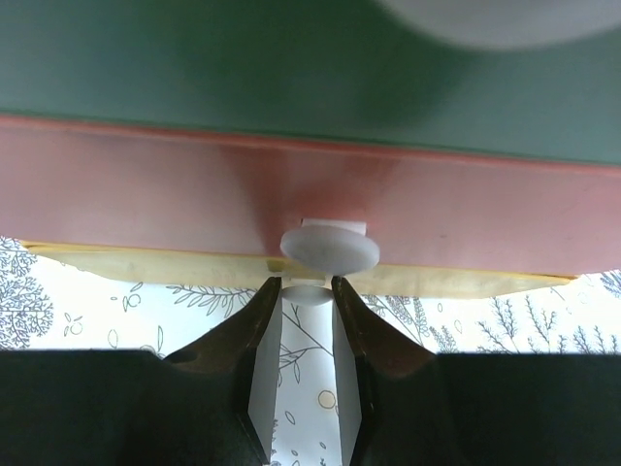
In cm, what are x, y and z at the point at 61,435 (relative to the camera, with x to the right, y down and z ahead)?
(-2.0, 1.6, 3.0)

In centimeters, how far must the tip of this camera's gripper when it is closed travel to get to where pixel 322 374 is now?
5.9

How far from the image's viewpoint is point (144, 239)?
11.9 cm

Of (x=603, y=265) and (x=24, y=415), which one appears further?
(x=603, y=265)

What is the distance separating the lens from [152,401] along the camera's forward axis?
0.04m

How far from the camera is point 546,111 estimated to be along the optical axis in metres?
0.06

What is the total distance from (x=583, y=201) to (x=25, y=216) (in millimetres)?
140

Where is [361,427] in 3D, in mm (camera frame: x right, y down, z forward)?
(8, 29, 59)

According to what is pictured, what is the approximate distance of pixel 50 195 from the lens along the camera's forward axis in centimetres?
9.1

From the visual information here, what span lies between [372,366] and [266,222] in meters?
0.05

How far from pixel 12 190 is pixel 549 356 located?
110mm

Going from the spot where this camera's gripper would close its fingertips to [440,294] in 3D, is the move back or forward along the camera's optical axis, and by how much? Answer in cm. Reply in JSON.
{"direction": "forward", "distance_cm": 3.7}

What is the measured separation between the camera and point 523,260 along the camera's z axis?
0.12 m

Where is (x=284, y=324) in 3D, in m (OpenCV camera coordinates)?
(-0.013, 0.043, 0.189)

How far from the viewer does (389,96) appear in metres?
0.06

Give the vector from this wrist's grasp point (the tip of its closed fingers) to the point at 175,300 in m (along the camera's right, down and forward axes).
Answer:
(-0.065, 0.012, 0.038)

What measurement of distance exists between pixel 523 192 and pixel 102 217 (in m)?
0.10

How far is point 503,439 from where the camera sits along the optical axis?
2.9 cm

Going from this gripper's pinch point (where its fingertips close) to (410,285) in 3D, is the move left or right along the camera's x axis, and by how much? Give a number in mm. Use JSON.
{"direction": "right", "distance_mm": 45}

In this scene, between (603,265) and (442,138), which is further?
(603,265)

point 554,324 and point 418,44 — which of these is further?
point 554,324

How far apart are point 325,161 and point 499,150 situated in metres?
0.03

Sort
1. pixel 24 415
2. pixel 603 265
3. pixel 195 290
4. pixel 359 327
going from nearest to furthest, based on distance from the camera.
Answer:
pixel 24 415 → pixel 359 327 → pixel 603 265 → pixel 195 290

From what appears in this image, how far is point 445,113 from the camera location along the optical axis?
0.189ft

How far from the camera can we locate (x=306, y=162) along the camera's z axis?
7.1 cm

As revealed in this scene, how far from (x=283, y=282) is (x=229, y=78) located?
0.351 ft

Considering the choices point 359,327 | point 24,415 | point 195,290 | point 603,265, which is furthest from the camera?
point 195,290
